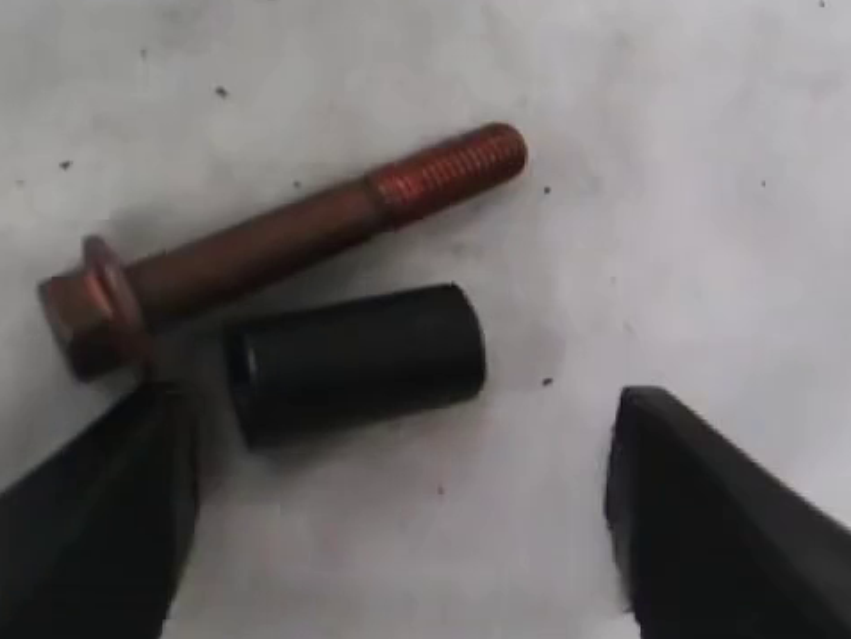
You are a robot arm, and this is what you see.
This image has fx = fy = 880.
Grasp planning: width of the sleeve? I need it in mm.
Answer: 17 mm
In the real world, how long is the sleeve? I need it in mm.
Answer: 37 mm
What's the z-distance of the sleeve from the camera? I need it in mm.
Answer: 121 mm
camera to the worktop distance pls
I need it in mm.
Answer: 166 mm
